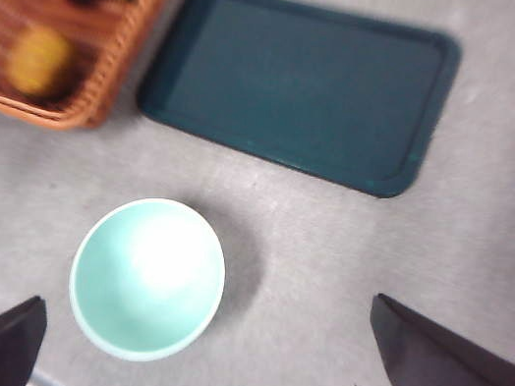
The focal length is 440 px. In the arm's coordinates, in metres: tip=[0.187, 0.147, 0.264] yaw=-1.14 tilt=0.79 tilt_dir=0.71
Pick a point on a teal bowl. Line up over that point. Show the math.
Teal bowl: pixel (146, 278)
Going straight down, the gripper lands at: (291, 357)
Gap right in the image ~ -0.118 m
Gap up in the image ~ 0.064 m
Image right, in the arm's axes = (cos(yaw), sin(yaw)) = (cos(-1.14), sin(-1.14)) = (0.418, -0.909)
Image up, in the arm's axes = (-sin(yaw), cos(yaw)) = (0.909, 0.418)
Move = gap right * image right + gap up * image up = -0.118 * (0.418, -0.909) + 0.064 * (0.909, 0.418) = (0.009, 0.134) m
New position = tip + move = (0.187, 0.147) + (0.009, 0.134) = (0.196, 0.281) m
Distance to move = sqrt(0.009**2 + 0.134**2) = 0.134 m
Lined up to begin with (within 0.02 m)? 0.134 >= 0.02, so no
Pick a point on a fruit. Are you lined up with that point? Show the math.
Fruit: pixel (41, 57)
Going straight down, the gripper lands at: (291, 357)
Gap right in the image ~ -0.210 m
Gap up in the image ~ 0.265 m
Image right, in the arm's axes = (cos(yaw), sin(yaw)) = (cos(-1.14), sin(-1.14)) = (0.418, -0.909)
Image up, in the arm's axes = (-sin(yaw), cos(yaw)) = (0.909, 0.418)
Move = gap right * image right + gap up * image up = -0.210 * (0.418, -0.909) + 0.265 * (0.909, 0.418) = (0.153, 0.302) m
New position = tip + move = (0.187, 0.147) + (0.153, 0.302) = (0.340, 0.449) m
Distance to move = sqrt(0.153**2 + 0.302**2) = 0.339 m
Lined up (within 0.02 m)? 0.339 >= 0.02, so no
